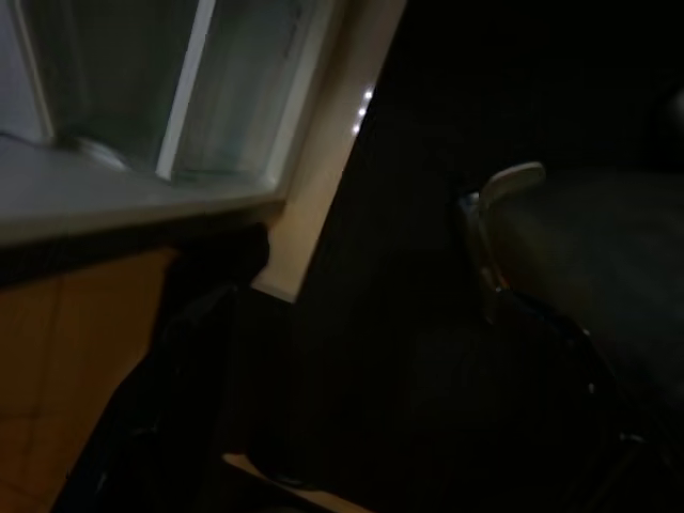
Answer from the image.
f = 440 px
(1) Of point (528, 313) and point (335, 255), which has the smaller depth?
Solution: Of point (528, 313) and point (335, 255), the shallower in depth is point (528, 313).
(2) Where along the depth axis is point (317, 94), counting from the camera? Report lengths in millimeters.
Solution: From the lens, point (317, 94) is about 610 mm away.
(3) Let me know the depth of point (299, 109). Report lengths in millimeters.
Solution: The range from the camera to point (299, 109) is 578 mm.
(4) How far into the scene is point (137, 376), counting from the camera? Report lengths in millimeters.
Solution: Point (137, 376) has a depth from the camera of 72 mm.
(5) Along the viewing direction, how far away is point (335, 123)? Report lengths in millimeters.
Solution: Point (335, 123) appears at a camera distance of 631 mm.
(6) Report the depth value at point (382, 190). Report lengths in millimeters.
Solution: Measured from the camera, point (382, 190) is 634 mm away.
(7) Give me the direct distance from point (299, 109) to point (317, 94). Report lengths in millimeters.
Solution: A string stretched from point (299, 109) to point (317, 94) would measure 51 mm.
